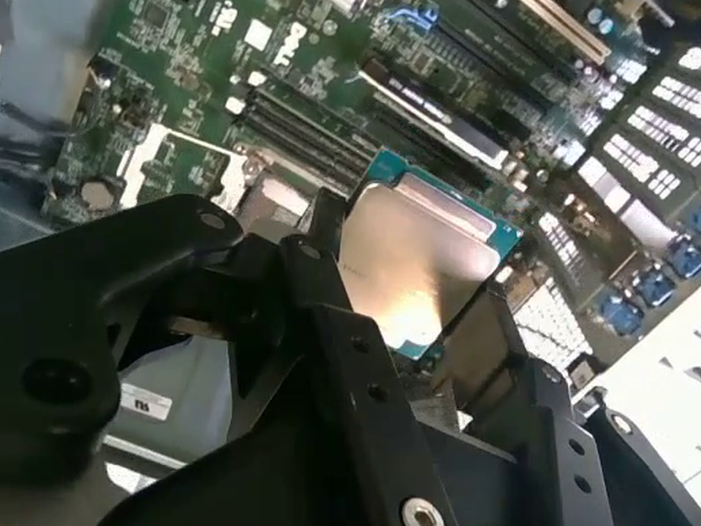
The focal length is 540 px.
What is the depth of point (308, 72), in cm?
32.1
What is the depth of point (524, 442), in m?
0.10
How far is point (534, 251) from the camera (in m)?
0.37
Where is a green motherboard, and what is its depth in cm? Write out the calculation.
Location: (231, 63)
Opposite edges: (86, 88), (622, 91)
Apparent span = √((622 − 86)² + (91 − 88)²) = 536 px
True span ≈ 32.9 cm
Distance = focal length × true span ÷ apparent span = 540 × 32.9 ÷ 536 = 33.1 cm
